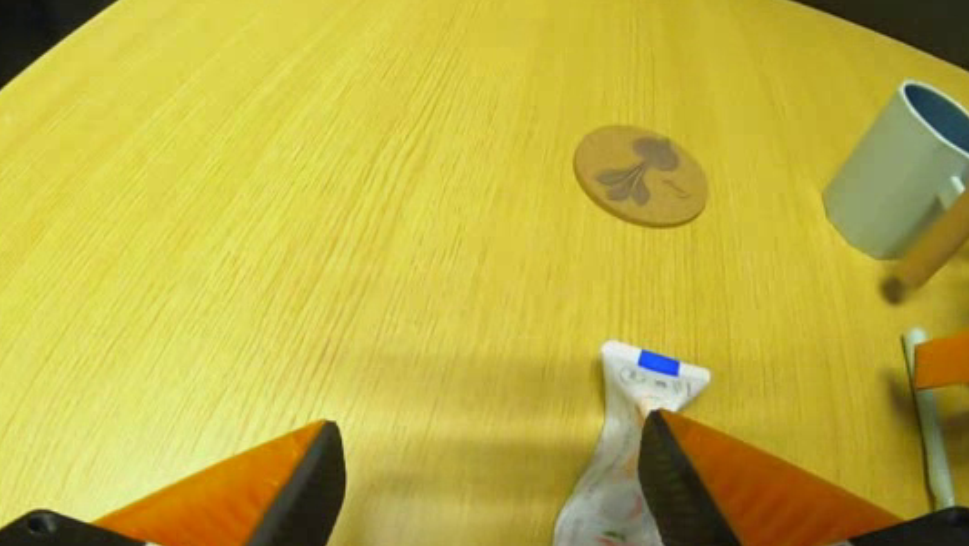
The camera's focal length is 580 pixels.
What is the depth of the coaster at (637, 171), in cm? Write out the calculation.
Physical size: about 8.3 cm
Edge pixels: (575, 154), (706, 198)
Size in the image = sqrt((706 - 575)^2 + (198 - 154)^2) = 138 px
Depth = focal length * physical size / size in the image = 580 * 8.3 / 138 = 34.9 cm
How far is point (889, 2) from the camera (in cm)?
55.7
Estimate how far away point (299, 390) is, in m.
0.212
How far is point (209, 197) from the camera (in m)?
0.274
